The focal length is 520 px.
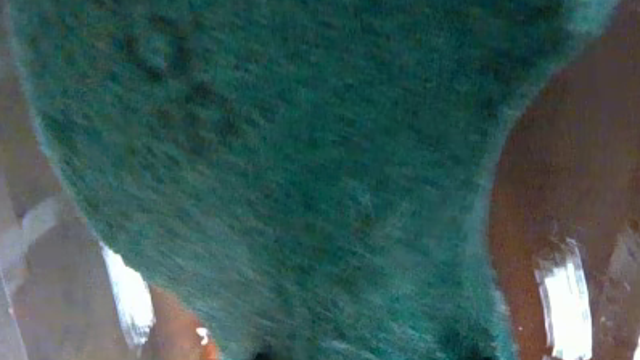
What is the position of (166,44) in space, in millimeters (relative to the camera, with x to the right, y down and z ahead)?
(-19, -17, 67)

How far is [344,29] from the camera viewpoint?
0.204 ft

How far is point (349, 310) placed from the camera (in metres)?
0.082

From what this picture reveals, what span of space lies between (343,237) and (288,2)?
0.108 feet

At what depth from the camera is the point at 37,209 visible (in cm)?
10.9

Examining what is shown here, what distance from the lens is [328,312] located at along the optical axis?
8.3 centimetres

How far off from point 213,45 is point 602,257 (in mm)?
86

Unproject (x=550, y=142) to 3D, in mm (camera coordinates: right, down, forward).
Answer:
(43, -7, 93)

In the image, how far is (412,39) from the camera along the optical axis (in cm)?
6.2

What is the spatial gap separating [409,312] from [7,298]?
89 millimetres

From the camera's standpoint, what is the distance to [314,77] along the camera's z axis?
6.6cm

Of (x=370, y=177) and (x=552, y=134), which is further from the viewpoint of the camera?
(x=552, y=134)

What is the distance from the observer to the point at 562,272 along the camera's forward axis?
10.4 cm

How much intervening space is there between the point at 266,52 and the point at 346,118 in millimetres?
13

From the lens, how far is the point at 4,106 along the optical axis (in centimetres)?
10.0

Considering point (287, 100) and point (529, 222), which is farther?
point (529, 222)

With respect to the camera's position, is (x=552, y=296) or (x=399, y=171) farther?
(x=552, y=296)

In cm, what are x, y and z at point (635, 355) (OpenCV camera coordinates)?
(7.2, 4.0, 11.1)

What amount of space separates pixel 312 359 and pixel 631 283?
2.73 inches

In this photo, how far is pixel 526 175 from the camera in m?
0.096

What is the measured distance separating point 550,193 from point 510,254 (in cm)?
1.5
